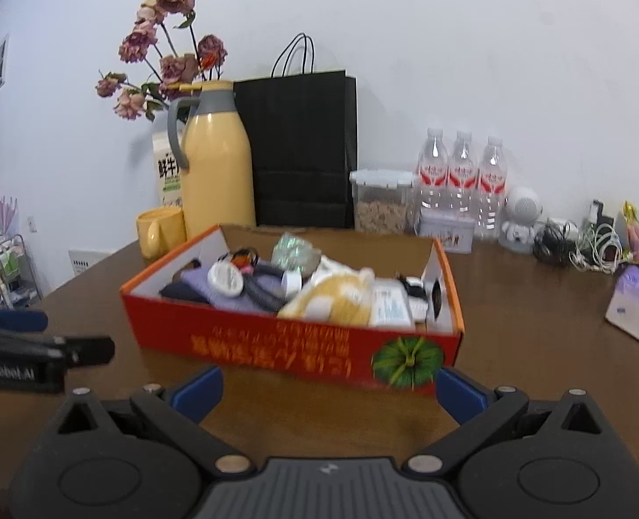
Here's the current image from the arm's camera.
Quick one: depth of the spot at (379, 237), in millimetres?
442 millimetres
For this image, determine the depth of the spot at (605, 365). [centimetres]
25.9 centimetres
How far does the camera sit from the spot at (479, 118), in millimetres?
586 millimetres
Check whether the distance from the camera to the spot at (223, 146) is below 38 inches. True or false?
true
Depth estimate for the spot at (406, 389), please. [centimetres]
26.4 centimetres
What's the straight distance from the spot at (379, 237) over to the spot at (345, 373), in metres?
0.227 metres
